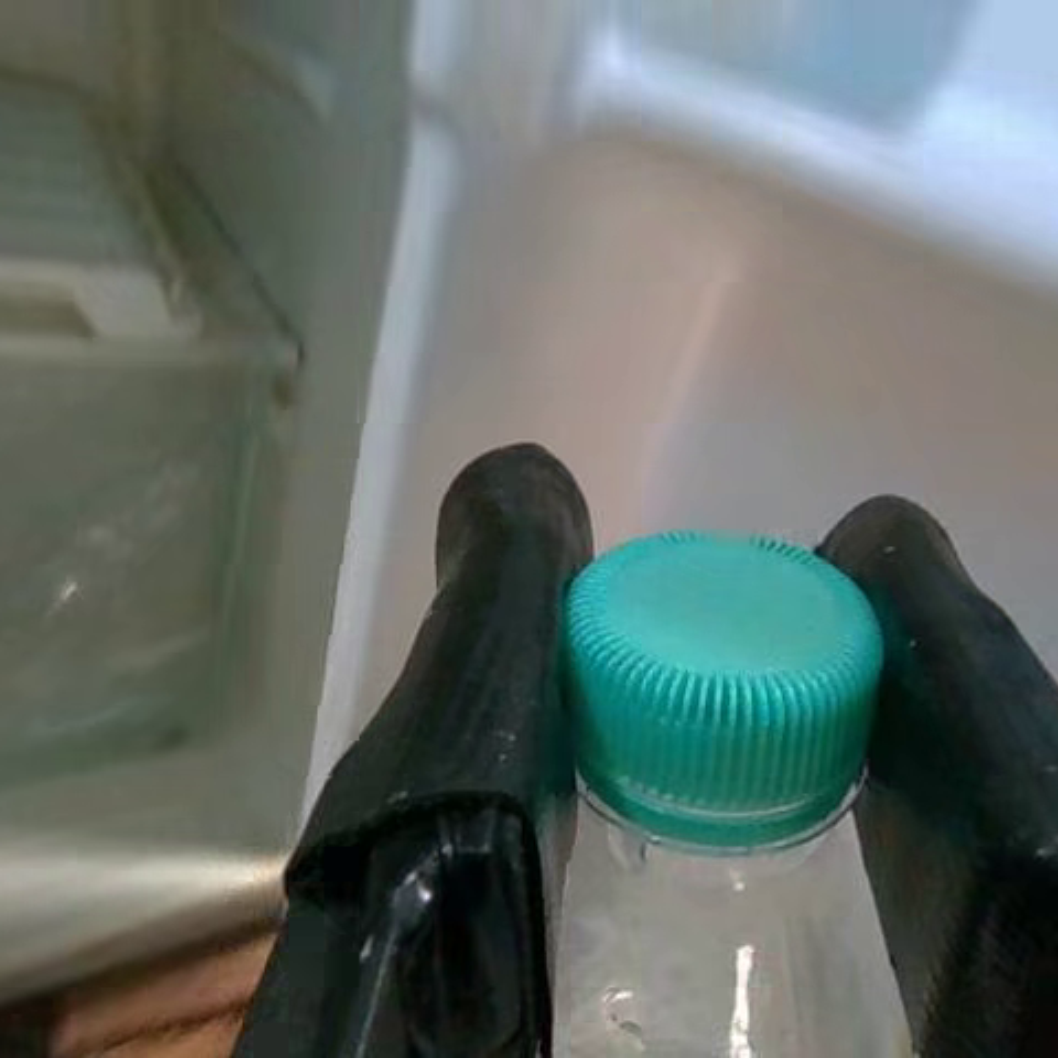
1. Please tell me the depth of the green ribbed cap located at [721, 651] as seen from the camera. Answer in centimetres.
about 7 centimetres
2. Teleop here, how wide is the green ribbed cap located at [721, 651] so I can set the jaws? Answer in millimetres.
about 26 millimetres
